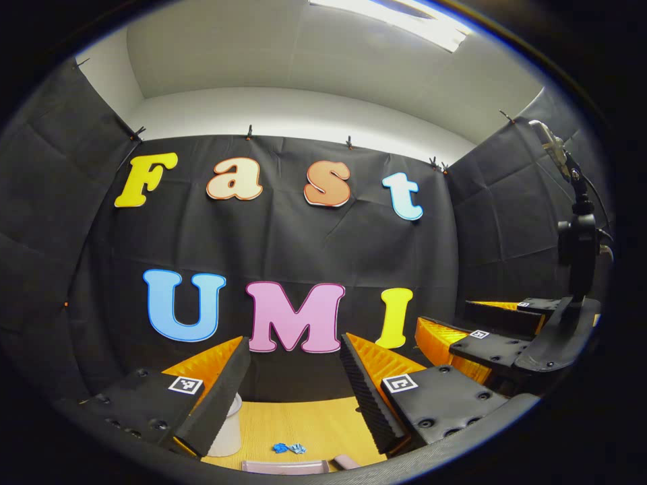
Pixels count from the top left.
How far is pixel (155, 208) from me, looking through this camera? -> 23 inches
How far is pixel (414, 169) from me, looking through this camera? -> 34 inches
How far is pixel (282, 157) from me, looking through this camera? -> 29 inches
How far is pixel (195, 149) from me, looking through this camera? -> 26 inches
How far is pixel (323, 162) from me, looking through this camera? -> 30 inches
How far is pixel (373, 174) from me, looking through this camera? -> 32 inches
